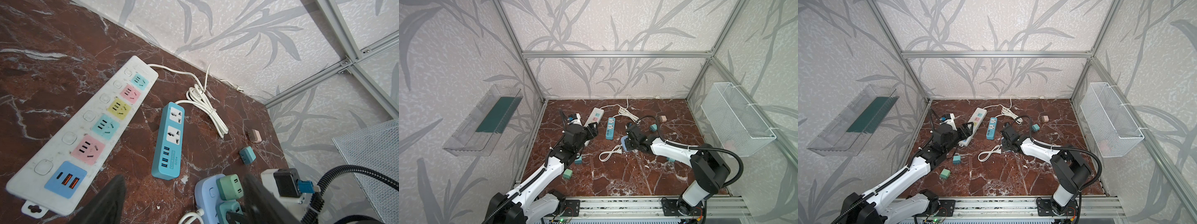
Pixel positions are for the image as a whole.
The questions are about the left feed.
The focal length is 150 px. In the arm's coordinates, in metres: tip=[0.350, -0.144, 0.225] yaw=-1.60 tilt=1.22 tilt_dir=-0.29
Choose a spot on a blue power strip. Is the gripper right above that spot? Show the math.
Blue power strip: pixel (170, 140)
Going straight down, the gripper lands at: (99, 209)
Error right in the image ≈ 0.100 m
Error up in the image ≈ 0.116 m
Image right, in the arm's axes = (cos(yaw), sin(yaw)) = (cos(-1.60), sin(-1.60)) = (-0.029, -1.000)
Image up, in the arm's axes = (-sin(yaw), cos(yaw)) = (1.000, -0.029)
Move = error right × image right + error up × image up = 0.100 × (-0.029, -1.000) + 0.116 × (1.000, -0.029) = (0.113, -0.103) m
Target = tip + move = (0.350, -0.144) + (0.113, -0.103) = (0.463, -0.247) m
Distance to move = √(0.113² + (-0.103)²) = 0.153 m
Lined up (within 0.02 m)? 0.153 ≥ 0.02, so no
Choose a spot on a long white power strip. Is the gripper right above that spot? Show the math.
Long white power strip: pixel (82, 136)
Going straight down, the gripper lands at: (99, 209)
Error right in the image ≈ -0.059 m
Error up in the image ≈ 0.084 m
Image right, in the arm's axes = (cos(yaw), sin(yaw)) = (cos(-1.60), sin(-1.60)) = (-0.029, -1.000)
Image up, in the arm's axes = (-sin(yaw), cos(yaw)) = (1.000, -0.029)
Move = error right × image right + error up × image up = -0.059 × (-0.029, -1.000) + 0.084 × (1.000, -0.029) = (0.086, 0.057) m
Target = tip + move = (0.350, -0.144) + (0.086, 0.057) = (0.436, -0.087) m
Distance to move = √(0.086² + 0.057²) = 0.103 m
Lined up (within 0.02 m)? 0.103 ≥ 0.02, so no
